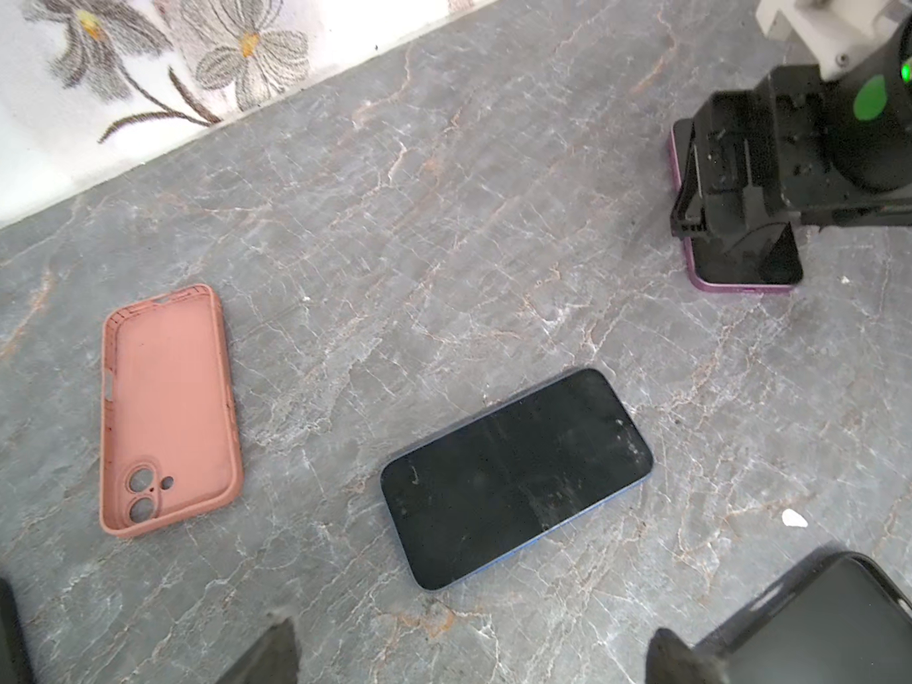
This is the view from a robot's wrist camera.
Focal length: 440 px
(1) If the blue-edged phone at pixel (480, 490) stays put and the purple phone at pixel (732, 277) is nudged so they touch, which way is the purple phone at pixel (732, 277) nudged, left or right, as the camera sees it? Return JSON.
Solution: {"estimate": "left"}
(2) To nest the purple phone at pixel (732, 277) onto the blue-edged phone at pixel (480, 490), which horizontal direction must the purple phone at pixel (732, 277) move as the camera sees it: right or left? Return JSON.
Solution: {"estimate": "left"}
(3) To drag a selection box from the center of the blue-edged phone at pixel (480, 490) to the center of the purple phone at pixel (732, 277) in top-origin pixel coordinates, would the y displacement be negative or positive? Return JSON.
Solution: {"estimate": "negative"}
